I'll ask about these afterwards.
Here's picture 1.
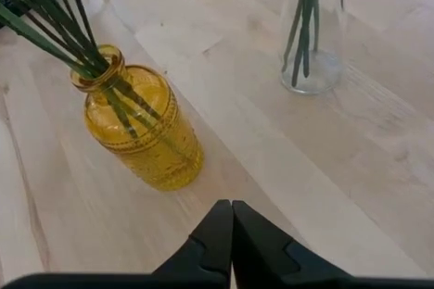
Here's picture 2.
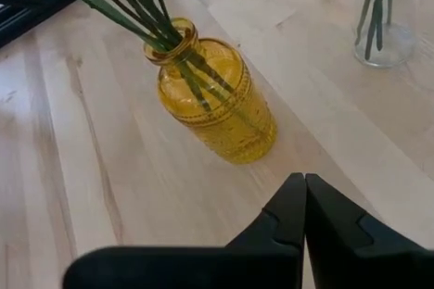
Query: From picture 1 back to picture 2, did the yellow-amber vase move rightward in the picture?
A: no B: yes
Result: B
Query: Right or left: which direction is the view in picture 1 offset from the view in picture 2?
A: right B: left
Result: A
